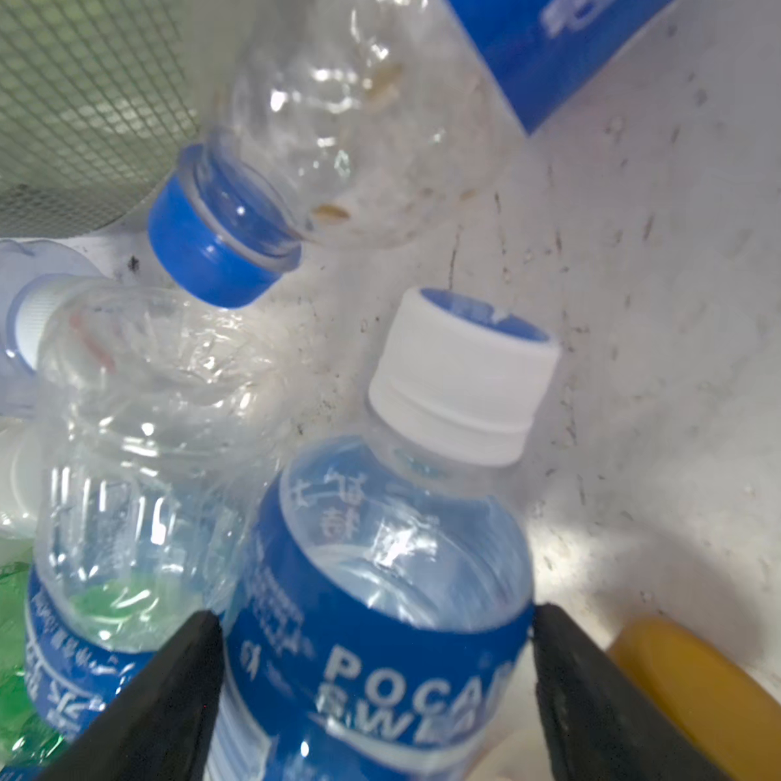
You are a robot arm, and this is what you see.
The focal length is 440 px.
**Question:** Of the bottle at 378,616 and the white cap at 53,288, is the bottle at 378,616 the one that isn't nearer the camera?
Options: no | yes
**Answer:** no

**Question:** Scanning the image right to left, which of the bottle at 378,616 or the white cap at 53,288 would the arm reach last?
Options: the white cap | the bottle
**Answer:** the white cap

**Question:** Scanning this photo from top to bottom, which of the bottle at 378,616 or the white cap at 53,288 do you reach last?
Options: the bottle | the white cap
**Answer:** the bottle

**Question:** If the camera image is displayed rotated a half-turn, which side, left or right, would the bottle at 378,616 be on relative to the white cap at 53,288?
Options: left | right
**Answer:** left

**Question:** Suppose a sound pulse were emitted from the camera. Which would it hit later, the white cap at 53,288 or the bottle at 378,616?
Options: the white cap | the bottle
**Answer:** the white cap

